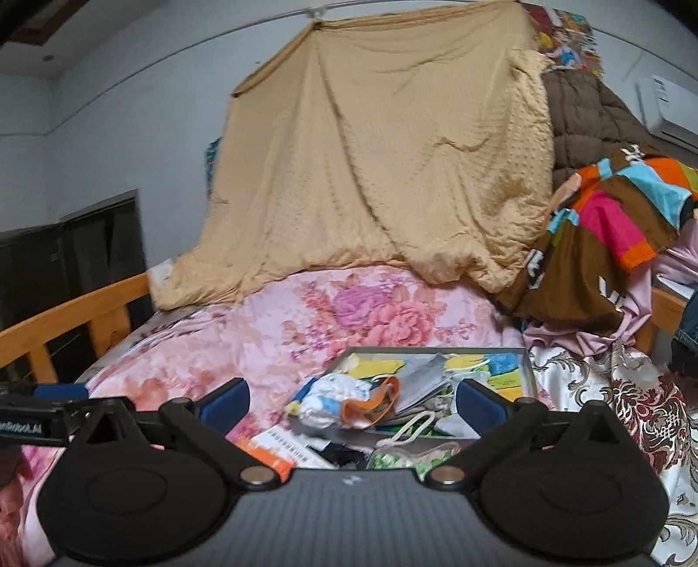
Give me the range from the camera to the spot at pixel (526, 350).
Close to 50.2 cm.
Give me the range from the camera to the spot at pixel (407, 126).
Close to 94.9 cm.
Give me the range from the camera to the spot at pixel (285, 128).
Close to 102.7 cm.
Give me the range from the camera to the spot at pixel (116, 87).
Close to 117.4 cm.
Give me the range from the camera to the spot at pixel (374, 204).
Close to 88.6 cm.
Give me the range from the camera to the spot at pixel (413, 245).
Close to 75.5 cm.
